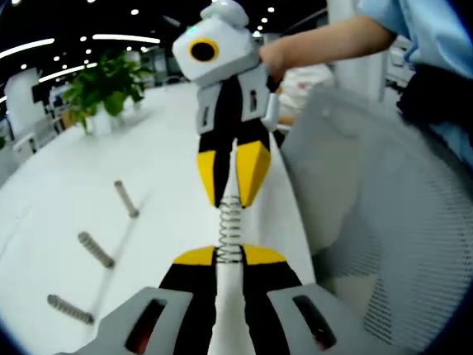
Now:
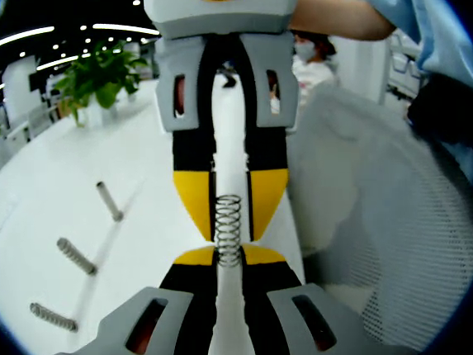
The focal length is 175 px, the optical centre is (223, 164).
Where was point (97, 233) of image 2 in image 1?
[113, 231]
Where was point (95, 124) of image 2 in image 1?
[103, 131]
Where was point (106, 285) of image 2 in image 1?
[122, 278]
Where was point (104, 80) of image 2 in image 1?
[110, 89]
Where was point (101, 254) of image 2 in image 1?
[119, 249]
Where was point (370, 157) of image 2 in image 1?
[366, 148]
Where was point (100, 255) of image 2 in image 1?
[118, 249]
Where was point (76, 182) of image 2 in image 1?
[89, 185]
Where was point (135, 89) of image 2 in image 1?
[141, 97]
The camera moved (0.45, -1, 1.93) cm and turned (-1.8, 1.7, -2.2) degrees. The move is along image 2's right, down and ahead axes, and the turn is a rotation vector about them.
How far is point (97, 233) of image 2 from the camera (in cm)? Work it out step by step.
Same point in image 1: (113, 231)
Lens distortion: too large to triangulate
Depth: about 17.0 cm
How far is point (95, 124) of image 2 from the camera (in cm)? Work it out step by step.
Same point in image 1: (103, 131)
Lens distortion: too large to triangulate
Depth: about 50.2 cm
